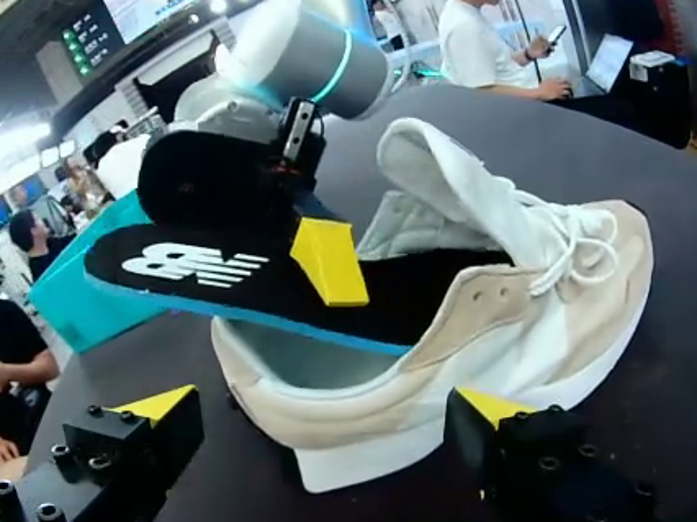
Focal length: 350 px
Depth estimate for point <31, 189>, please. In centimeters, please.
394.8 cm
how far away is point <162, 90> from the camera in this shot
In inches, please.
197.9 in
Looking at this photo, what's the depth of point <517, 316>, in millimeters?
135 mm
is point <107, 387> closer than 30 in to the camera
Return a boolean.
true
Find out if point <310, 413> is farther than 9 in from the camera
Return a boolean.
false
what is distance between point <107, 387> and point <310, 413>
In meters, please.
0.370 m
